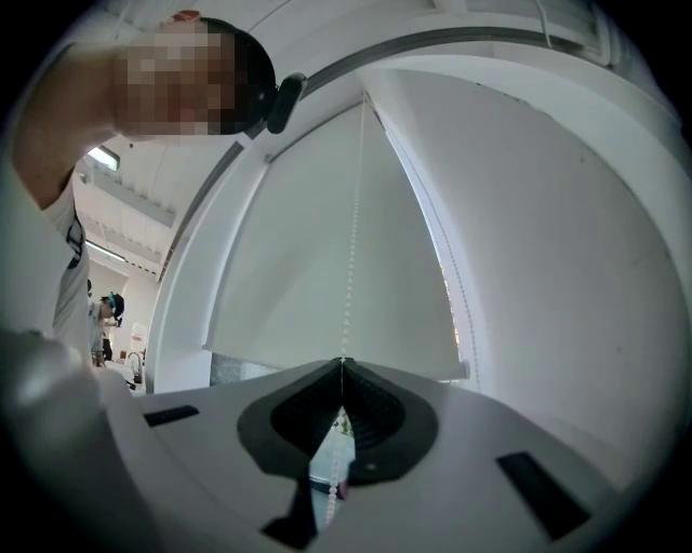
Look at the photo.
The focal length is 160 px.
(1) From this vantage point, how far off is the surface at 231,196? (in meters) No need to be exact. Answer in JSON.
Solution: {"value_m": 0.67}
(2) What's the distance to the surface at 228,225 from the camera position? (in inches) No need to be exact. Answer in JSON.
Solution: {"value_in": 25}
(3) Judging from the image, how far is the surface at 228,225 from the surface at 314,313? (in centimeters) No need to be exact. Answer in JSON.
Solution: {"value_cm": 68}
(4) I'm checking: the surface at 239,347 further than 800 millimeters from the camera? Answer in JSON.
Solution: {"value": false}
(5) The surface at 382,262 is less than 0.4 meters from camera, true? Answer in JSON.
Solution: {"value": true}
